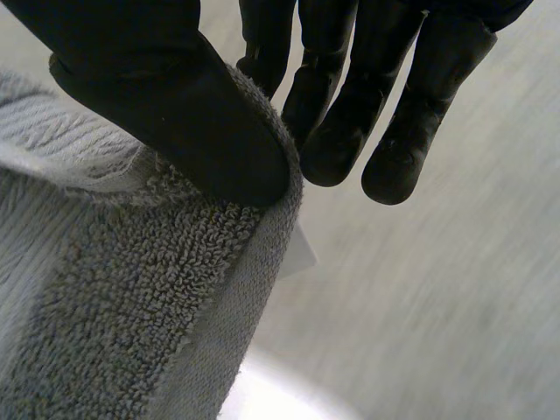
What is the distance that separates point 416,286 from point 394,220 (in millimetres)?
115

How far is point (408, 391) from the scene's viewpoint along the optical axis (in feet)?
1.877

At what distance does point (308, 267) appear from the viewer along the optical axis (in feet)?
1.864

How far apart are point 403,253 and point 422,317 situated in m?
0.111

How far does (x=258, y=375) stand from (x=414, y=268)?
31.2cm

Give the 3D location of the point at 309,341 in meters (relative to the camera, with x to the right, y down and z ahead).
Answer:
(0.054, 0.226, 0.578)

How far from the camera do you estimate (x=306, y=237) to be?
565mm

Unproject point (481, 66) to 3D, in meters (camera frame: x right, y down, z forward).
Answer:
(0.314, -0.216, 0.523)

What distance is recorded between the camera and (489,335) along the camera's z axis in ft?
1.825

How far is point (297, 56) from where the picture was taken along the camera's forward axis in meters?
0.540

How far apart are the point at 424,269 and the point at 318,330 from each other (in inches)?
7.89

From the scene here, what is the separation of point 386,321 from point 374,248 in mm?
124

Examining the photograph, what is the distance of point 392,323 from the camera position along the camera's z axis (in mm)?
565

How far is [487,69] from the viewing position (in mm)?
523

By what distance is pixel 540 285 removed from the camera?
1.785 ft

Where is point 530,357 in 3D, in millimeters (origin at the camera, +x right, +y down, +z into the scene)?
(410, 243, 552)

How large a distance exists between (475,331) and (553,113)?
362mm

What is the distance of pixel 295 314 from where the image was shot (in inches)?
22.67
